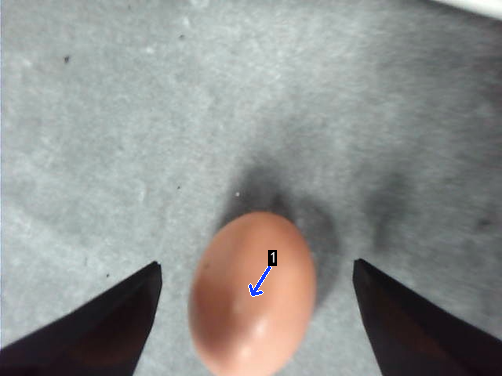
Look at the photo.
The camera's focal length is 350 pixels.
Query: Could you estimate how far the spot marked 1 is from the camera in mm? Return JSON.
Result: {"answer_mm": 110}
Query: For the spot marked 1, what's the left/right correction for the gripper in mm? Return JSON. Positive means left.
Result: {"left_mm": 2}
